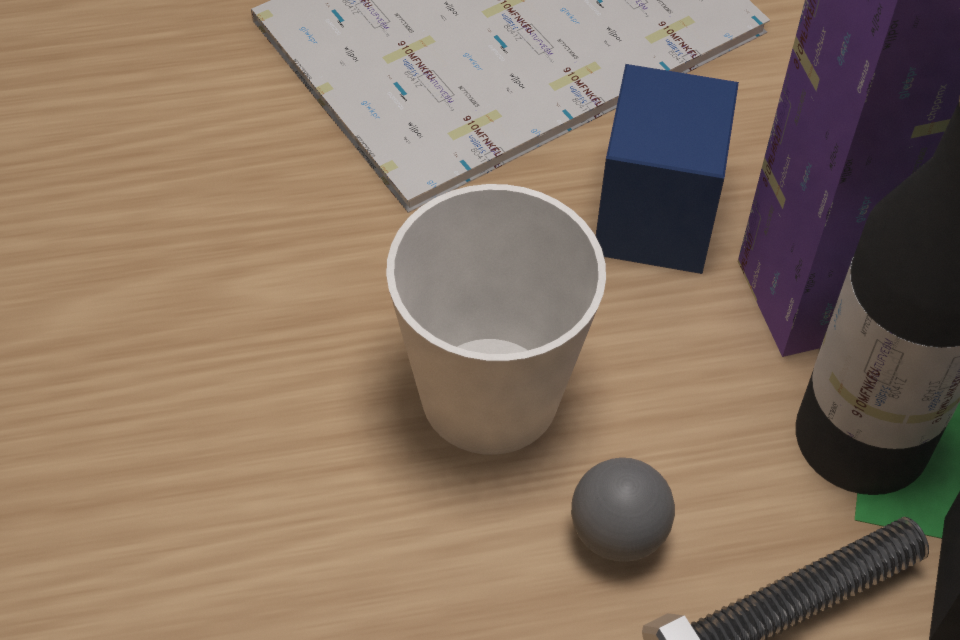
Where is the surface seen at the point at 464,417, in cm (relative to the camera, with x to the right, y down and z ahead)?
(-0.6, 4.1, 66.3)

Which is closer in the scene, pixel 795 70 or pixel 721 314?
pixel 795 70

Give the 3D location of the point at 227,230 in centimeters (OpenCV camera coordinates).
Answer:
(-12.1, -4.3, 76.2)

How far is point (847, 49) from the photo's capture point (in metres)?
0.589

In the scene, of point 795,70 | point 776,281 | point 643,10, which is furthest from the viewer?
point 643,10

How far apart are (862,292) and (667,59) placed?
25.8 cm

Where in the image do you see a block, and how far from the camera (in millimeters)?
(665,167), 696 millimeters

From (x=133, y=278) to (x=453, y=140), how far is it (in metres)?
0.169

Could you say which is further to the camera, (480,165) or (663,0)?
(663,0)

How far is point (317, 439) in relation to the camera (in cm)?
69.7

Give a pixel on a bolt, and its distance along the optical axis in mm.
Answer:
[804, 589], 634 mm

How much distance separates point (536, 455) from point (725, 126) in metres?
0.169

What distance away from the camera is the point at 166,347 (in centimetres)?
72.3

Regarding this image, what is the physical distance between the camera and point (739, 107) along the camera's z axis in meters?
0.814

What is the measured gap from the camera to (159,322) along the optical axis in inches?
28.77

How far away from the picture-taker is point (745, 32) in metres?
0.832

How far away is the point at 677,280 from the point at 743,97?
125 mm

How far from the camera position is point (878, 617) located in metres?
0.655

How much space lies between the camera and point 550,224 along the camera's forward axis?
66.2 centimetres
